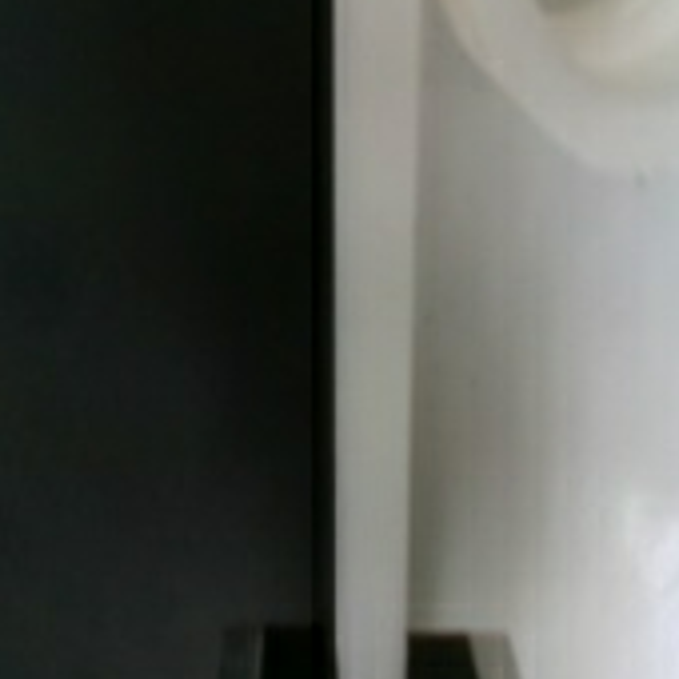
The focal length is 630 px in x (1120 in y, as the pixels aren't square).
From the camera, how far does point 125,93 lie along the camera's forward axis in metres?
0.086

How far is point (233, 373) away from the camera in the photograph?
3.66 inches

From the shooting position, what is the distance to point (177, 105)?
0.283ft

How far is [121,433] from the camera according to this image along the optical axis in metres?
0.095

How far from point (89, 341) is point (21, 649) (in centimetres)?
3.3

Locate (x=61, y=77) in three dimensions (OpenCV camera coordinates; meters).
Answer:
(-0.038, -0.020, 0.086)

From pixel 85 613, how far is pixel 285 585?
0.106 feet

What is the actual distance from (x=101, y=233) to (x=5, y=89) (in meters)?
0.016

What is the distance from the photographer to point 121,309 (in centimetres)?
9.1

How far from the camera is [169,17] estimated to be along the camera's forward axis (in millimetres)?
84

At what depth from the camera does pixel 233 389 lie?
0.306 ft

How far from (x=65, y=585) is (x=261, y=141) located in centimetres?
5.1

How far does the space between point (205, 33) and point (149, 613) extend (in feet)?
0.169

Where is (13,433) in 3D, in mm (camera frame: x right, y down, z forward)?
(-50, 8, 95)

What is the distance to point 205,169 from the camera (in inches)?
3.46

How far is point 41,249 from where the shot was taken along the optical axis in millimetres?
90

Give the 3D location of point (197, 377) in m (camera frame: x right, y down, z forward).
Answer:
(-0.021, 0.003, 0.093)
